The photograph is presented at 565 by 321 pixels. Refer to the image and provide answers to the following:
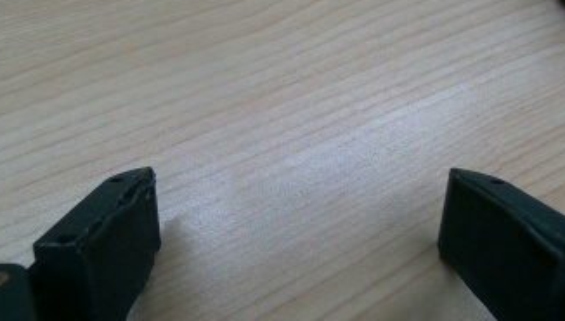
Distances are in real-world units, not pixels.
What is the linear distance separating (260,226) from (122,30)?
0.310 ft

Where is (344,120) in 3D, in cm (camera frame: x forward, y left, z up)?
(12.5, -2.0, 1.3)

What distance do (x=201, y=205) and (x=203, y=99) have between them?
38 millimetres

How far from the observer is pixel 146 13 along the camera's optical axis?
14.6cm

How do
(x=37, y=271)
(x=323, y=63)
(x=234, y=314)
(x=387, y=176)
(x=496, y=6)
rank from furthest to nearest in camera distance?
1. (x=496, y=6)
2. (x=323, y=63)
3. (x=387, y=176)
4. (x=234, y=314)
5. (x=37, y=271)

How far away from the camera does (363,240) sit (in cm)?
10.5

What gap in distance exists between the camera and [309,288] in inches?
3.85

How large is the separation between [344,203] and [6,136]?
10.8cm

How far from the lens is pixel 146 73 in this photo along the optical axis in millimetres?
131

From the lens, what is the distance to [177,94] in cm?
12.7

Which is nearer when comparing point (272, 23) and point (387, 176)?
point (387, 176)

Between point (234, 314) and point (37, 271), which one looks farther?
point (234, 314)

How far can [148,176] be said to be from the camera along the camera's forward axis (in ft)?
0.276

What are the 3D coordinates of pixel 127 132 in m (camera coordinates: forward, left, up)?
(0.118, 0.050, 0.009)

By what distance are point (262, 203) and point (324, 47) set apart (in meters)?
0.066

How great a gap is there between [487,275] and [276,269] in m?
0.049

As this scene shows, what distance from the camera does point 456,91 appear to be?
0.133 meters

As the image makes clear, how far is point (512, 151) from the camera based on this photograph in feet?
0.400

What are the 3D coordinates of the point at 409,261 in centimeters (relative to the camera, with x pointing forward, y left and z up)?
(10.3, -3.4, -2.7)

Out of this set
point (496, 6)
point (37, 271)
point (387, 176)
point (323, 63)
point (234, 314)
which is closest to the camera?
point (37, 271)

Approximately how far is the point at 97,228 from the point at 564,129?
5.57 inches

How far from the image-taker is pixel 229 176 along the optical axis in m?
0.113

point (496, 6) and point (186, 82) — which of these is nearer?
point (186, 82)
